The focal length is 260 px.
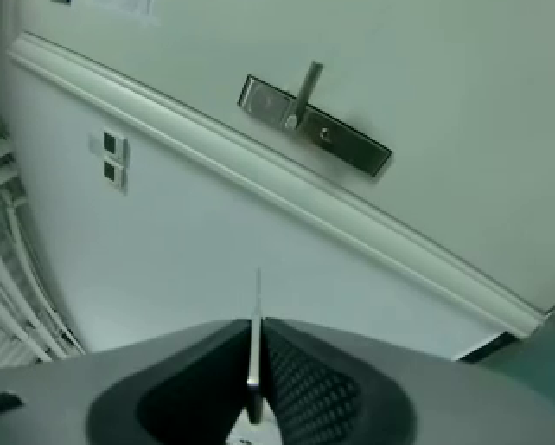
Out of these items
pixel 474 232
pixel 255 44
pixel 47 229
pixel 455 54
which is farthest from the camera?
pixel 47 229

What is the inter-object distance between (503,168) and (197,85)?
2.225ft

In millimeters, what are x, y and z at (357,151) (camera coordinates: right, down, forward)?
(162, -141, 507)

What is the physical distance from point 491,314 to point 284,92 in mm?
829

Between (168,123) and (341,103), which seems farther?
(168,123)

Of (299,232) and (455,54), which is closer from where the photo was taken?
(455,54)

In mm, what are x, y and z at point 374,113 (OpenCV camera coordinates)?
(187, -204, 460)

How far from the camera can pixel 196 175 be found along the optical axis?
66.6cm

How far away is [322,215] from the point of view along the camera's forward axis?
609mm

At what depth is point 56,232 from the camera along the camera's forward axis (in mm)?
1186

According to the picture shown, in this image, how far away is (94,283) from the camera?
4.465 ft

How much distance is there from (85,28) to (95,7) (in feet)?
0.23

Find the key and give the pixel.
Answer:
(255,335)

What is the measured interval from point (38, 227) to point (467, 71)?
6.651ft

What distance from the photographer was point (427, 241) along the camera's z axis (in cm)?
59.8

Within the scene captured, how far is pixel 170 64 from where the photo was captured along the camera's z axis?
19.70 inches

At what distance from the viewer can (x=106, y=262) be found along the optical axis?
1142 millimetres

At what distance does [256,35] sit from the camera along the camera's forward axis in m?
0.43
